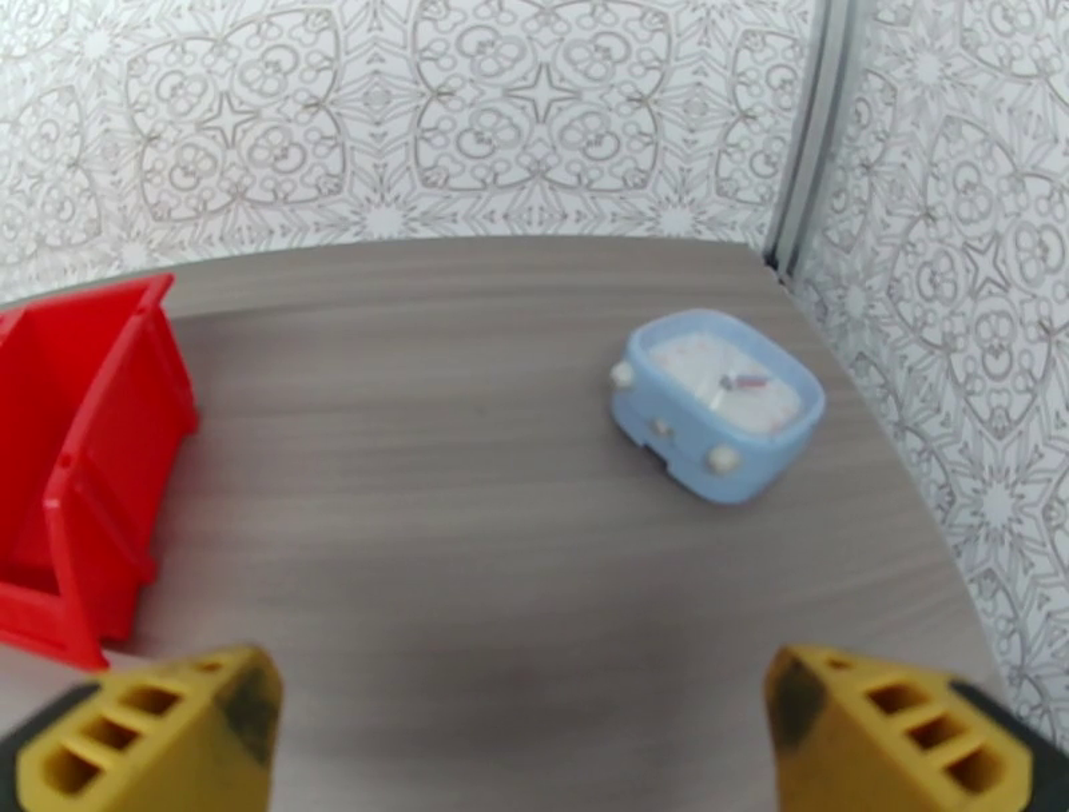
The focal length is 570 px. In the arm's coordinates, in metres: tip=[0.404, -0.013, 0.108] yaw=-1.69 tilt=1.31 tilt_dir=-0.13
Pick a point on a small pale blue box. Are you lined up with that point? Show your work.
Small pale blue box: pixel (719, 399)
Spot straight below the gripper: (531, 774)
Error right in the picture ≈ 0.080 m
Error up in the picture ≈ 0.140 m
Picture right, in the arm's axes = (cos(yaw), sin(yaw)) = (cos(-1.69), sin(-1.69)) = (-0.119, -0.993)
Picture up, in the arm's axes = (-sin(yaw), cos(yaw)) = (0.993, -0.119)
Move = error right * picture right + error up * picture up = 0.080 * (-0.119, -0.993) + 0.140 * (0.993, -0.119) = (0.130, -0.096) m
Target = tip + move = (0.404, -0.013) + (0.130, -0.096) = (0.534, -0.109) m
Distance to move = sqrt(0.130^2 + (-0.096)^2) = 0.162 m
Lined up (within 0.02 m)? 0.162 >= 0.02, so no
